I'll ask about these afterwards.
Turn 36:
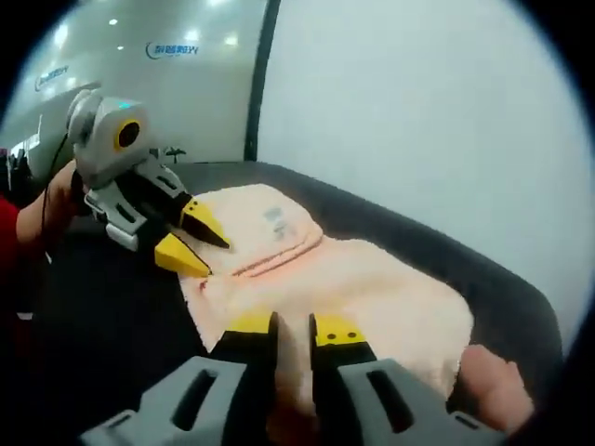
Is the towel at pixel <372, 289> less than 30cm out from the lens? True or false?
true
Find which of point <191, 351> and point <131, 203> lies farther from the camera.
point <131, 203>
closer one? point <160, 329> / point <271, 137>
point <160, 329>
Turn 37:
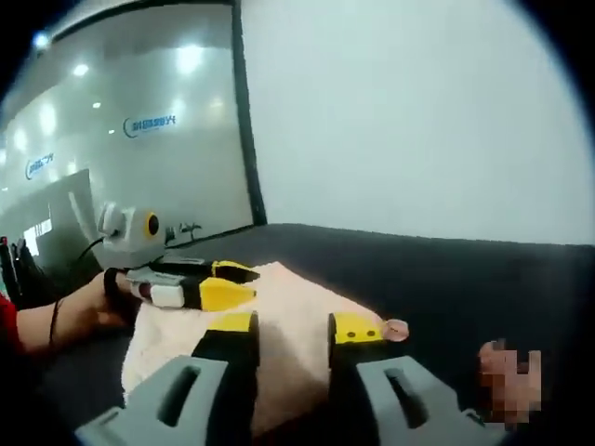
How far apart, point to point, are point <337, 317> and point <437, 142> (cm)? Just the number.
37.2
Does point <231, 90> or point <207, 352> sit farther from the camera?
point <231, 90>
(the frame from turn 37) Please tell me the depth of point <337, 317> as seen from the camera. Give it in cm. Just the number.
9.5
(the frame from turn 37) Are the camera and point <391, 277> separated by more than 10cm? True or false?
true
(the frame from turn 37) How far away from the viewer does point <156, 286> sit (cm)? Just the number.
14.1
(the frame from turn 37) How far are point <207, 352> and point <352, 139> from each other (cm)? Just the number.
49.6
